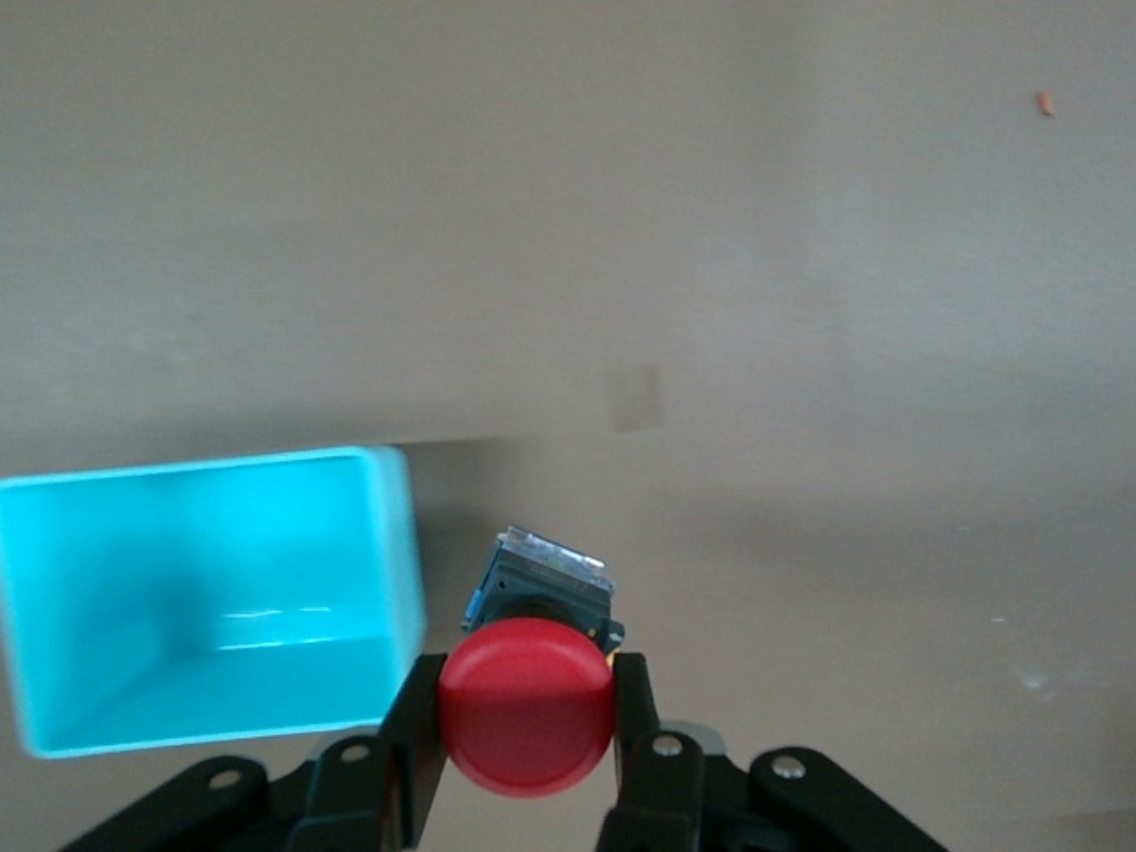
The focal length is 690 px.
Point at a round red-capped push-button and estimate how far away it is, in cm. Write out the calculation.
Location: (526, 691)
Endpoints: (526, 618), (526, 796)
Size in pixels = 796 - 618 = 178 px
Actual size ~ 3.9 cm
Depth = focal length * actual size / size in pixels = 690 * 3.9 / 178 = 15.1 cm
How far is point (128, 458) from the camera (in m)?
0.33
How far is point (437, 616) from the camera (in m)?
0.34
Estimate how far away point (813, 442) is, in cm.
33.0
